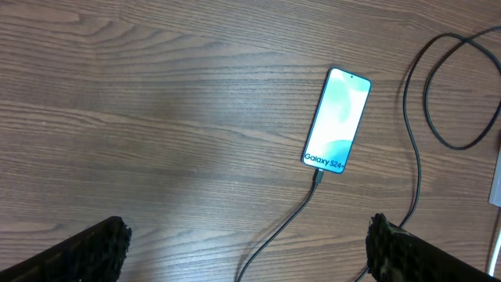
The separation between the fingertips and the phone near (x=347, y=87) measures 36 centimeters.
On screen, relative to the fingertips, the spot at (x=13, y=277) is lower.
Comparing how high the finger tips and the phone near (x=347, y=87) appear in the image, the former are lower.
